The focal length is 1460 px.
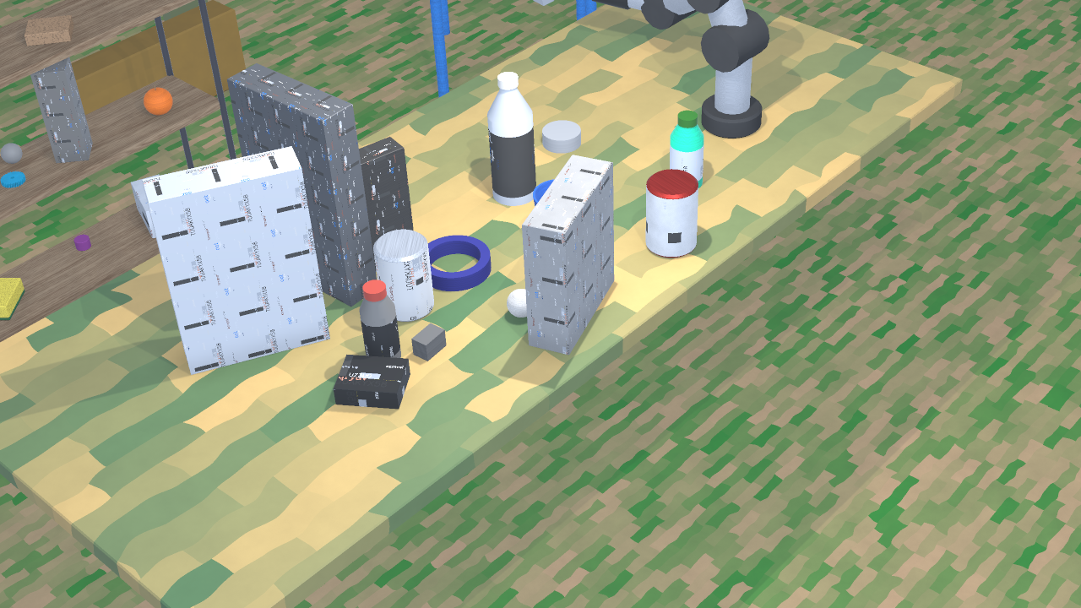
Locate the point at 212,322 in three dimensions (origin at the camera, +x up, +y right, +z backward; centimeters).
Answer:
(-2.4, -43.0, -190.8)

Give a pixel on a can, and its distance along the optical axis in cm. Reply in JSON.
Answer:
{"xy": [671, 213], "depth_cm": 205.5}

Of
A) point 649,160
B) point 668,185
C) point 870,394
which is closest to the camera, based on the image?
point 668,185

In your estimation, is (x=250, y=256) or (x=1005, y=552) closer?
(x=250, y=256)

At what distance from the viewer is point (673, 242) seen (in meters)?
2.087

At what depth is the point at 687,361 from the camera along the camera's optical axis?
9.552 feet

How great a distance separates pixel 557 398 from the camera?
75.15 inches

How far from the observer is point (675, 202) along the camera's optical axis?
6.704 feet

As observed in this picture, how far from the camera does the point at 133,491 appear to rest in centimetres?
178.0

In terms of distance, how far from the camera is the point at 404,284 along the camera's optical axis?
1.972 m

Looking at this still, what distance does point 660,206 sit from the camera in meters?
2.053

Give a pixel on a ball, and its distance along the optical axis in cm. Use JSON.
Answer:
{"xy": [518, 303], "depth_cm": 198.8}

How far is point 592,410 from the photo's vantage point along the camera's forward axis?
9.212 ft

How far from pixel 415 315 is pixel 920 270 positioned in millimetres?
1481

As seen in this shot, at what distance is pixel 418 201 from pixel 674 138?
1.326 feet

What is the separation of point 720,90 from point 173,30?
5.994ft

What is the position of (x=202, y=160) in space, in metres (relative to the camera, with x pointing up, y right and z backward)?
(0.351, -0.828, -3.567)

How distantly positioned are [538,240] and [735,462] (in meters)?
0.985

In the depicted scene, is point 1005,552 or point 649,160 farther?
point 1005,552
